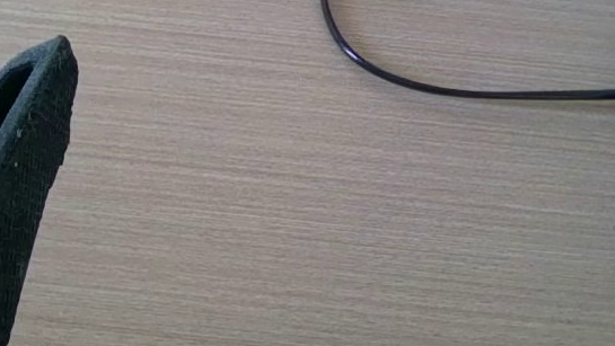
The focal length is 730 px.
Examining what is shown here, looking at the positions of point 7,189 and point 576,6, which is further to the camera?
point 576,6

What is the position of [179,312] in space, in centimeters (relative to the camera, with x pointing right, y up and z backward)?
(-4.7, -5.0, -27.3)

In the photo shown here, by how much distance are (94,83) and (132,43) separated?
0.092ft

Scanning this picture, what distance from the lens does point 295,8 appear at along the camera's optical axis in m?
0.350

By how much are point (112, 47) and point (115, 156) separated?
0.058m

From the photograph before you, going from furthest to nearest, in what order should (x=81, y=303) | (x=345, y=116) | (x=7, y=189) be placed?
(x=345, y=116), (x=81, y=303), (x=7, y=189)

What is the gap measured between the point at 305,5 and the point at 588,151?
148 millimetres

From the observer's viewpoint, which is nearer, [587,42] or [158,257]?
[158,257]

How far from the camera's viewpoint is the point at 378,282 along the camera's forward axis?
0.935 ft

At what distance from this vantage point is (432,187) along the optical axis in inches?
12.12

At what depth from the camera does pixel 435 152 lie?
31.6cm

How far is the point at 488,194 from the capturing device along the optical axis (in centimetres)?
30.9

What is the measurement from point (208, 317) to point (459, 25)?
0.610 ft

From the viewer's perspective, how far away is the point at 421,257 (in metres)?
0.292

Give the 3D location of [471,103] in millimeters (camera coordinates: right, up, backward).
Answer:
(74, 32, -331)

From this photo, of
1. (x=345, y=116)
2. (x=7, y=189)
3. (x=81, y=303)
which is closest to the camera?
(x=7, y=189)

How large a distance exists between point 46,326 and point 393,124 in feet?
0.530

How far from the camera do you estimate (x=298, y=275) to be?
28.4 centimetres

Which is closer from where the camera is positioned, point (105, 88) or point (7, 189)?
point (7, 189)

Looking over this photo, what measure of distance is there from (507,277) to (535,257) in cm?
1.6

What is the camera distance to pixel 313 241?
0.291 m

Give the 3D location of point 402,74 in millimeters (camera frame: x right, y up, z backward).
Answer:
(44, 46, -337)

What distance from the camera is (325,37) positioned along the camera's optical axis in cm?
34.3
